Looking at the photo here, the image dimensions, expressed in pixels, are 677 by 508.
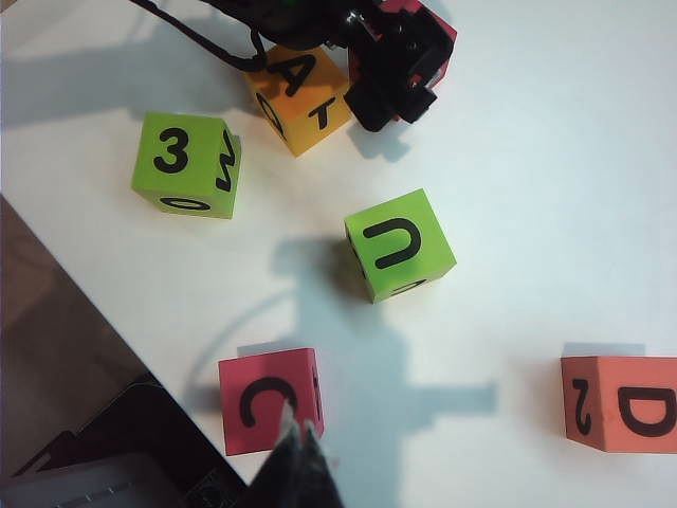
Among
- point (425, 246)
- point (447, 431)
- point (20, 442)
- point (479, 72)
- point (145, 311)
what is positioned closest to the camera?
point (425, 246)

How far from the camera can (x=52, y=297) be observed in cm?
110.2

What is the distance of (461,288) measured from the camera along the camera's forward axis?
32.6cm

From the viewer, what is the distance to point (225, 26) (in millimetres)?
373

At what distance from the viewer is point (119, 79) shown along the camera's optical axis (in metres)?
0.366

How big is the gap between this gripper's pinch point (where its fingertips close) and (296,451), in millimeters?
9

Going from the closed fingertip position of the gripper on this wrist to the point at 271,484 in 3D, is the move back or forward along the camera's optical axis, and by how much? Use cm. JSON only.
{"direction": "back", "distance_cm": 1.7}

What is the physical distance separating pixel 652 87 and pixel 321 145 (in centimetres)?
24.7

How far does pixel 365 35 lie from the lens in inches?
9.21

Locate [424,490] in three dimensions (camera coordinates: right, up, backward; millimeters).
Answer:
(50, -148, -300)

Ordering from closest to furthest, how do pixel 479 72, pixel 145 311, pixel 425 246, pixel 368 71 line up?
1. pixel 368 71
2. pixel 425 246
3. pixel 145 311
4. pixel 479 72

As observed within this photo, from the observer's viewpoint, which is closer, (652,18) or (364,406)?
(364,406)

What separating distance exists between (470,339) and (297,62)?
0.211 m

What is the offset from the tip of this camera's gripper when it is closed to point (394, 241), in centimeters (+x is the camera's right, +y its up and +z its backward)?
(3.8, 4.3, -18.8)

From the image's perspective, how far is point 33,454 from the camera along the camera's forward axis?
3.407ft

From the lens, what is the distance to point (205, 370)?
0.319 m

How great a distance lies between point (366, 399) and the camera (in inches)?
12.31

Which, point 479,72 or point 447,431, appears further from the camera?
point 479,72

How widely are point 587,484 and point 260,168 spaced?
0.977ft

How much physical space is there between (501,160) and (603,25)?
0.448 feet

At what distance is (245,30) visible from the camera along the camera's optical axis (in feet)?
1.222

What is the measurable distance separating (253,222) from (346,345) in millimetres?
108

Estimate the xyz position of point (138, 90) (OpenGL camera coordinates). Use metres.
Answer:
(-0.156, 0.122, -0.364)

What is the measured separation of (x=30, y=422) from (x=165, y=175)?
1040 millimetres

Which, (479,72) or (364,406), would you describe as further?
(479,72)

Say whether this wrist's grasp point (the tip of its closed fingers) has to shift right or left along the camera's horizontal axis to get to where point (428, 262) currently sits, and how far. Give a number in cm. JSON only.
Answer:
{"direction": "right", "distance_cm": 5.8}

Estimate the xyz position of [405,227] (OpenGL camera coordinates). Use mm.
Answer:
(36, 15, -285)
